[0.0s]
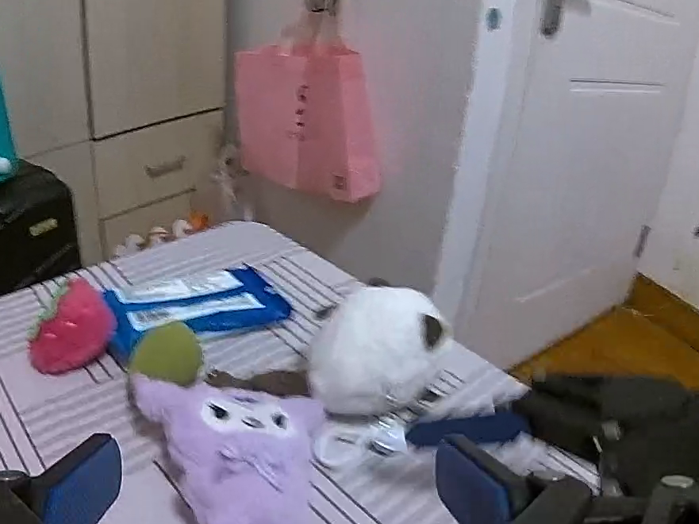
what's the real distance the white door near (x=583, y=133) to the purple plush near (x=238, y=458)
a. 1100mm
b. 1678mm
a
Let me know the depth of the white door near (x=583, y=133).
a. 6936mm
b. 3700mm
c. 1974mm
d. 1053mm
d
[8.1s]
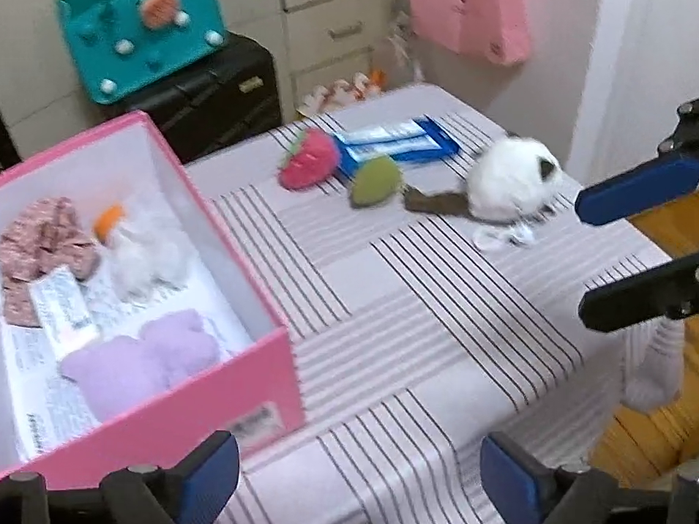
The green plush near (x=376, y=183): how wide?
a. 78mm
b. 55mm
b
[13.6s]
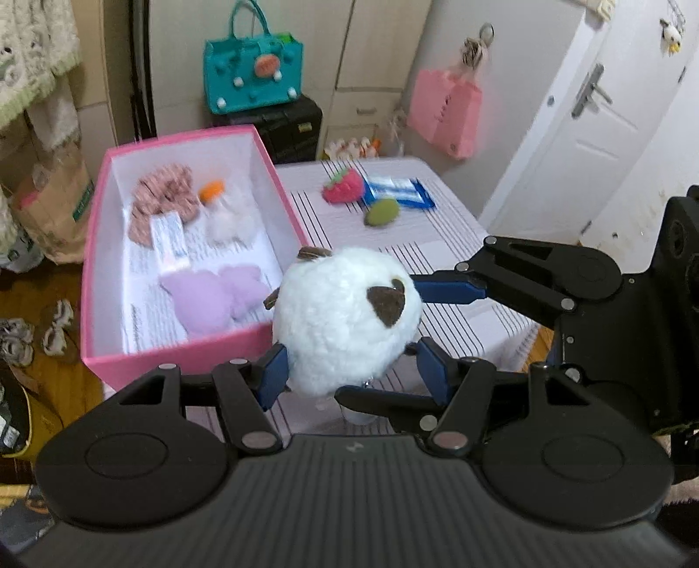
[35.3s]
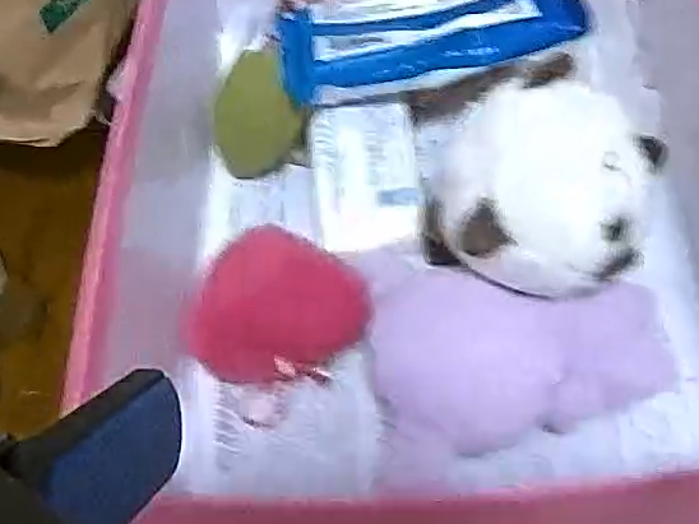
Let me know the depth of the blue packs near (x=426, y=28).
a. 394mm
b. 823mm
a
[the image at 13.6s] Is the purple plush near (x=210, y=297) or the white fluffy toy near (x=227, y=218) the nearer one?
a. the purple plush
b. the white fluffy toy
a
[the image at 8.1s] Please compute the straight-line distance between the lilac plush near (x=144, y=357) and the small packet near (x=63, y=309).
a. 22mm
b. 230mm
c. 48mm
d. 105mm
d
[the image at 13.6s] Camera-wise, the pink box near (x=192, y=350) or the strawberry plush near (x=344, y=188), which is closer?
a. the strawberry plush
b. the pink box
b
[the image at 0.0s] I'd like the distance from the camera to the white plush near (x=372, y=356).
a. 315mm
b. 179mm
a
